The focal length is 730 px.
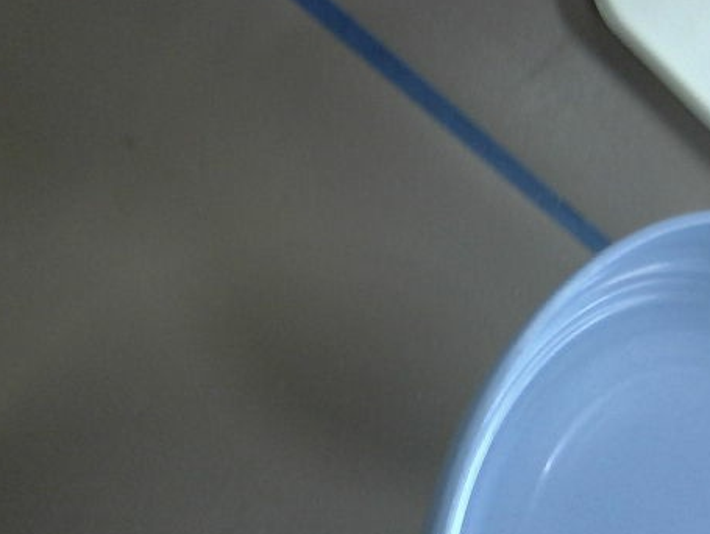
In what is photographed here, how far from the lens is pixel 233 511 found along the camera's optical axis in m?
0.275

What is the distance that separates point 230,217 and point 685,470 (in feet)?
0.560

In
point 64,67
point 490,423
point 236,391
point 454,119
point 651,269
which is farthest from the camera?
point 454,119

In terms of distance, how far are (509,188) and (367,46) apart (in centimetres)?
8.4

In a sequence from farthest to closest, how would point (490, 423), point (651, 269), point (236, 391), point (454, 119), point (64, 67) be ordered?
point (454, 119) → point (236, 391) → point (64, 67) → point (651, 269) → point (490, 423)

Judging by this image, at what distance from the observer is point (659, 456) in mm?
198

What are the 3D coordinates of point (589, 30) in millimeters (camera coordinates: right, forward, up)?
(102, 315, 103)

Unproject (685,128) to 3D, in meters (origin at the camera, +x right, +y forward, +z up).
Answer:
(0.153, 0.335, 0.064)

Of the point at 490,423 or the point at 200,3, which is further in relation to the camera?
the point at 200,3

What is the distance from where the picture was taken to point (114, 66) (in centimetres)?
25.3

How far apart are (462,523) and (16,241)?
0.563 feet

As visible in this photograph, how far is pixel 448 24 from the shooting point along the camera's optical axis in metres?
0.293

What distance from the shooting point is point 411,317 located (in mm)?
295

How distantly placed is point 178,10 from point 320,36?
0.053 m

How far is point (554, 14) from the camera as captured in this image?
309mm

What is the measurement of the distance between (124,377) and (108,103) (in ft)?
0.316

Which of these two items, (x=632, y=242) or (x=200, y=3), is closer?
(x=632, y=242)

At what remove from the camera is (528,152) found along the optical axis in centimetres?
30.9

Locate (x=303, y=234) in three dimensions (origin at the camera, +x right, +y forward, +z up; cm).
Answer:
(-2.0, 27.8, 1.2)

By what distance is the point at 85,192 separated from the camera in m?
0.252

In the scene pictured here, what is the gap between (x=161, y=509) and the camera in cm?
26.6

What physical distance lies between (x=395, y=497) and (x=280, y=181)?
13.6 cm
